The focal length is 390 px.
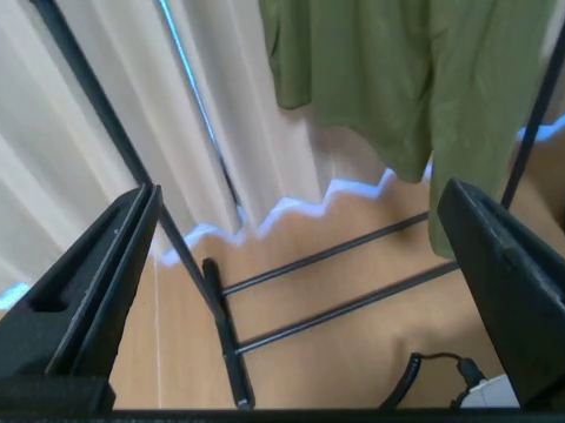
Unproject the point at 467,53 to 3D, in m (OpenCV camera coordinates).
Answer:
(0.198, -0.170, 0.412)

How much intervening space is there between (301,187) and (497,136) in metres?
0.65

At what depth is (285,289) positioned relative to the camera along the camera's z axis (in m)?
0.96

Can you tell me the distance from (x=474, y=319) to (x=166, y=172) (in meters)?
0.79

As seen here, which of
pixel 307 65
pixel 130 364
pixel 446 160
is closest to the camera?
pixel 446 160

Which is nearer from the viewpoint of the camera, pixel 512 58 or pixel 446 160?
pixel 512 58

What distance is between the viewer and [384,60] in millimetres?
514

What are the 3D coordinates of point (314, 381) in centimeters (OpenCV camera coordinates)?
(6.7, 35.9, 80.2)

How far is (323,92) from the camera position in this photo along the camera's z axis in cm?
63.8

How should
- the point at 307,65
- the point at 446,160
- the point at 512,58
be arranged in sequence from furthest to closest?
1. the point at 307,65
2. the point at 446,160
3. the point at 512,58

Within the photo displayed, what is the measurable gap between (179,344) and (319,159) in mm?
577

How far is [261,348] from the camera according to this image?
0.87 metres

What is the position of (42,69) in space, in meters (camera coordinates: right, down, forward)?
(-0.440, -0.261, 0.681)

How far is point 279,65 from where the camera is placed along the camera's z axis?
2.284 ft

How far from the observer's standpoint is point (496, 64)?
39.6 centimetres

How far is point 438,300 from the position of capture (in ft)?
2.87

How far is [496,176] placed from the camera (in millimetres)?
483

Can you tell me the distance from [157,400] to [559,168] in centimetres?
119.1

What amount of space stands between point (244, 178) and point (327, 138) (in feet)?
0.79

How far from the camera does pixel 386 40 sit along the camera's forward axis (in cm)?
49.4

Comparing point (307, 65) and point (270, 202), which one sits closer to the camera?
point (307, 65)

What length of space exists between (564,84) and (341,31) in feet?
2.79
